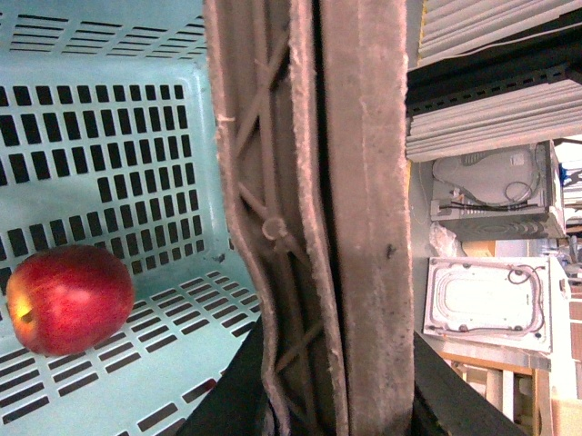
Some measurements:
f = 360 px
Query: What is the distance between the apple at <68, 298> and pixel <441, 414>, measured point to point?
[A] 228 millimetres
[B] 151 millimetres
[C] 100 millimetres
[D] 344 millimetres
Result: [A] 228 millimetres
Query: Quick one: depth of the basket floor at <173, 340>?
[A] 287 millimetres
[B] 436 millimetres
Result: [A] 287 millimetres
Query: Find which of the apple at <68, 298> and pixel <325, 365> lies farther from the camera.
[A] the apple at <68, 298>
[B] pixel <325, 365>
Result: [A] the apple at <68, 298>
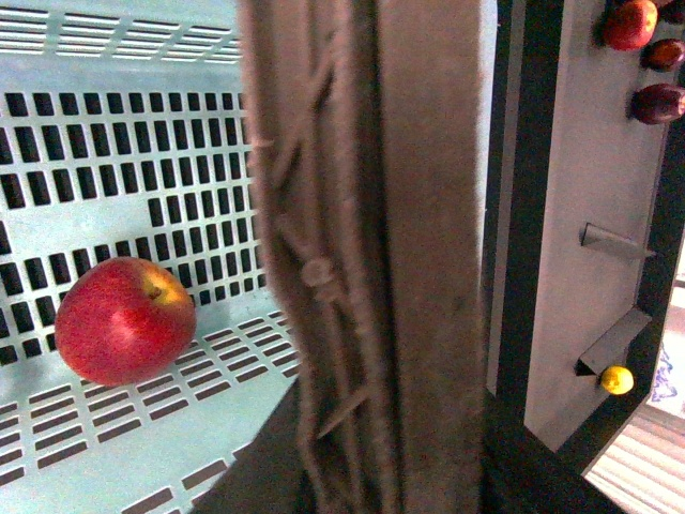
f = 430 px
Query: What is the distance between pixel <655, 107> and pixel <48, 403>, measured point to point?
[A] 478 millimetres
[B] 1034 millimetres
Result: [B] 1034 millimetres
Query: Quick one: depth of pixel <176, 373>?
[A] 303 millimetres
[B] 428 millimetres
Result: [A] 303 millimetres
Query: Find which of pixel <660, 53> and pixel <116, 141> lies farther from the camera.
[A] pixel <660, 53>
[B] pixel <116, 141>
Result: [A] pixel <660, 53>
